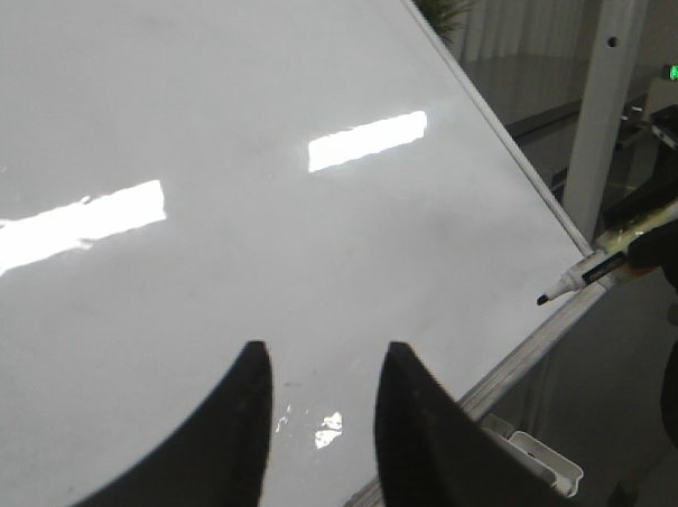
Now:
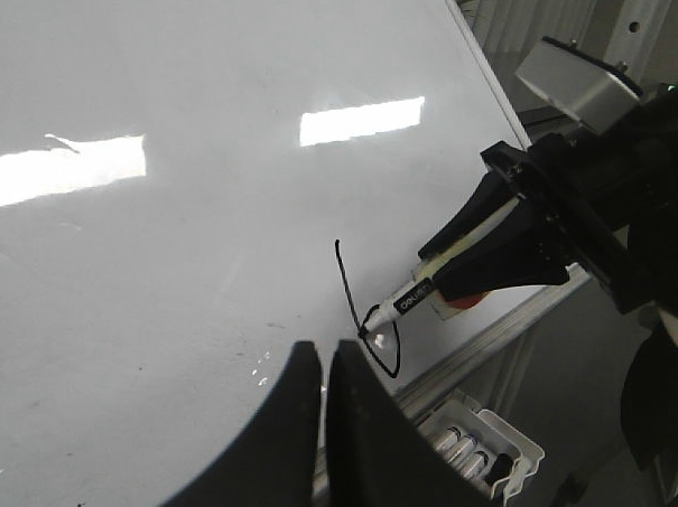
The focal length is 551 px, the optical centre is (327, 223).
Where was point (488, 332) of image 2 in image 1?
[505, 359]
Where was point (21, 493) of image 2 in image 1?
out of view
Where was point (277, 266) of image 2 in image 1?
[287, 323]
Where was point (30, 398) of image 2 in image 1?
[64, 487]
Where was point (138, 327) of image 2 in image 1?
[159, 403]
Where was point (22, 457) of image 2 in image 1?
out of view
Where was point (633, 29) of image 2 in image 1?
[612, 44]
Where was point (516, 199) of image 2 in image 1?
moved
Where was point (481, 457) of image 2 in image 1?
hidden
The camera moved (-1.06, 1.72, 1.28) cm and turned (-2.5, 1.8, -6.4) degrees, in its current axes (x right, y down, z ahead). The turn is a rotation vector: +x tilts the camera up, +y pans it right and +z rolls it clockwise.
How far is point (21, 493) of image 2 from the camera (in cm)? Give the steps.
Match in image 1: out of view, so can't triangulate
Estimated depth ~ 20.7 cm
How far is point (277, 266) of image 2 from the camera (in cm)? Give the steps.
Match in image 1: (287, 323)
Lens distortion: small
Corrected for the turn = (287, 323) rotated by (2.5, -1.8, 6.4) degrees = (260, 293)
Shift in y = 293 - 266 = 27 px
Pixels from centre = 293 - 223 = 70 px
Depth = (focal length * move down - pixels from centre * move ahead) / shift = (551 * 1.72 - 70 * 1.28) / 27 = (947.72 - 89.6) / 27 = 858.12 / 27 = 31.8 cm
